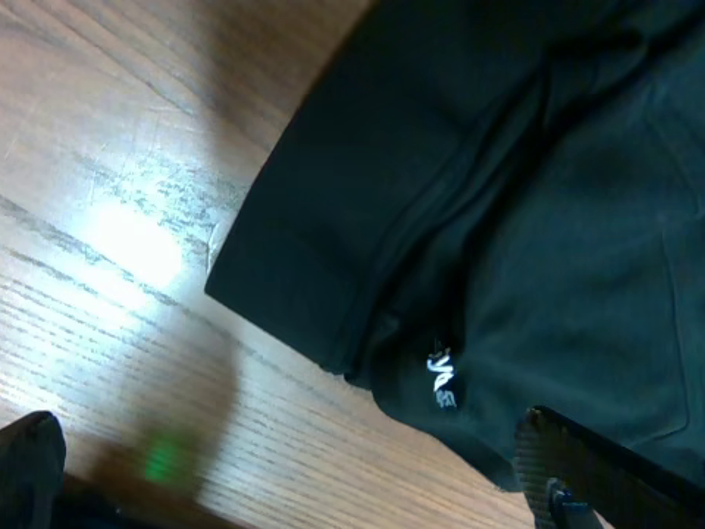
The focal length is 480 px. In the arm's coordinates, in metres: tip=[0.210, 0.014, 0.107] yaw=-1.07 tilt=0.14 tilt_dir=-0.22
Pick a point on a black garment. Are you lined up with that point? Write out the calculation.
Black garment: at (500, 207)
Where the gripper would land: (263, 247)
Offset right in the picture ≈ 0.093 m
Offset up in the picture ≈ 0.021 m
Picture right, in the arm's axes = (cos(yaw), sin(yaw)) = (cos(-1.07), sin(-1.07)) = (0.480, -0.877)
Picture up, in the arm's axes = (-sin(yaw), cos(yaw)) = (0.877, 0.480)
Move = offset right * picture right + offset up * picture up = 0.093 * (0.480, -0.877) + 0.021 * (0.877, 0.480) = (0.063, -0.071) m
New position = tip + move = (0.210, 0.014) + (0.063, -0.071) = (0.273, -0.057) m
Distance to move = sqrt(0.063^2 + (-0.071)^2) = 0.095 m
Lined up (within 0.02 m)? 0.095 >= 0.02, so no
